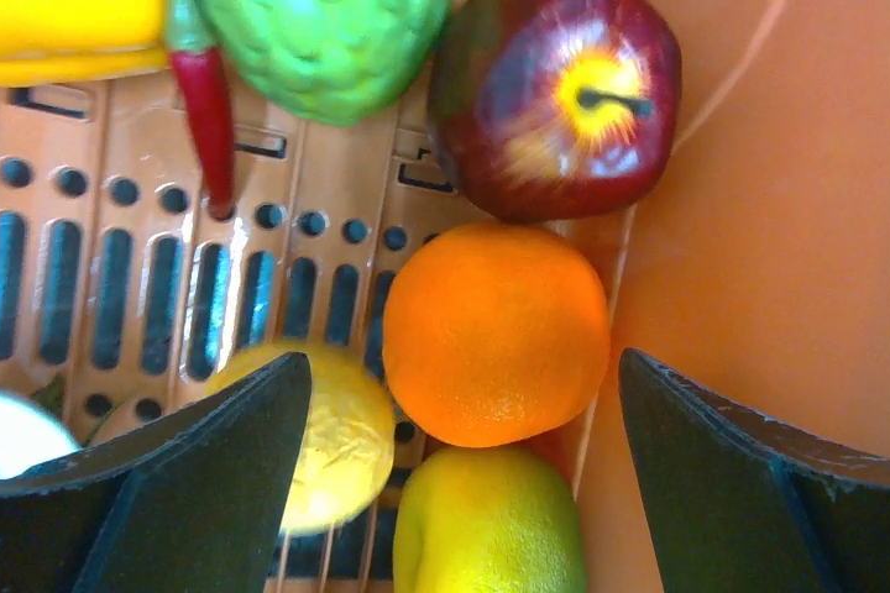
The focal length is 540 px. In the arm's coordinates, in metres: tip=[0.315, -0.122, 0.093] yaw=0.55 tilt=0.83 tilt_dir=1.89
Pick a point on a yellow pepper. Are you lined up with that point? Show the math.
Yellow pepper: pixel (11, 42)
Where the gripper would land if it went straight down: (460, 363)
Gap right in the picture ≈ -0.112 m
Gap up in the picture ≈ 0.084 m
Picture right, in the arm's axes = (cos(yaw), sin(yaw)) = (cos(0.55), sin(0.55)) = (0.853, 0.523)
Picture up, in the arm's axes = (-sin(yaw), cos(yaw)) = (-0.523, 0.853)
Move = gap right × picture right + gap up × picture up = -0.112 × (0.853, 0.523) + 0.084 × (-0.523, 0.853) = (-0.139, 0.013) m
New position = tip + move = (0.315, -0.122) + (-0.139, 0.013) = (0.176, -0.109) m
Distance to move = √((-0.139)² + 0.013²) = 0.140 m
Lined up (within 0.02 m)? 0.140 ≥ 0.02, so no
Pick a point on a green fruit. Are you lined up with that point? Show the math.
Green fruit: pixel (328, 54)
Where the gripper would land if it went straight down: (460, 363)
Gap right in the picture ≈ -0.035 m
Gap up in the picture ≈ 0.081 m
Picture right, in the arm's axes = (cos(yaw), sin(yaw)) = (cos(0.55), sin(0.55)) = (0.853, 0.523)
Picture up, in the arm's axes = (-sin(yaw), cos(yaw)) = (-0.523, 0.853)
Move = gap right × picture right + gap up × picture up = -0.035 × (0.853, 0.523) + 0.081 × (-0.523, 0.853) = (-0.072, 0.051) m
New position = tip + move = (0.315, -0.122) + (-0.072, 0.051) = (0.243, -0.071) m
Distance to move = √((-0.072)² + 0.051²) = 0.088 m
Lined up (within 0.02 m)? 0.088 ≥ 0.02, so no
